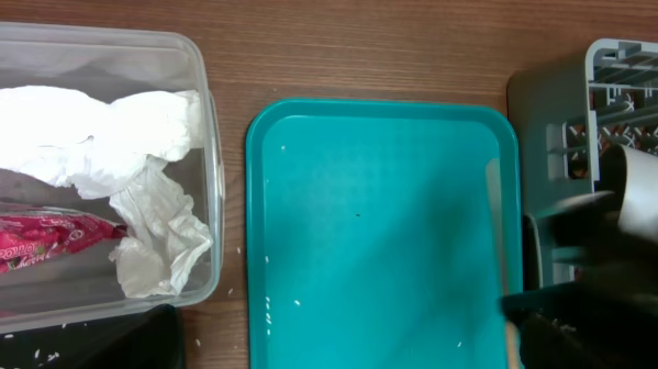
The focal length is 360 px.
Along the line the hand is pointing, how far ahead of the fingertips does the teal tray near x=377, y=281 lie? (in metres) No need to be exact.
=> 0.23
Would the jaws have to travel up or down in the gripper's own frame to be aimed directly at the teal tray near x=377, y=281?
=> down
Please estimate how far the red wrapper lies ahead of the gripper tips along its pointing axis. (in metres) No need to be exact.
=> 0.14
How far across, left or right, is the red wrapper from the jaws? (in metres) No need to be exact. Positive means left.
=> 0.21
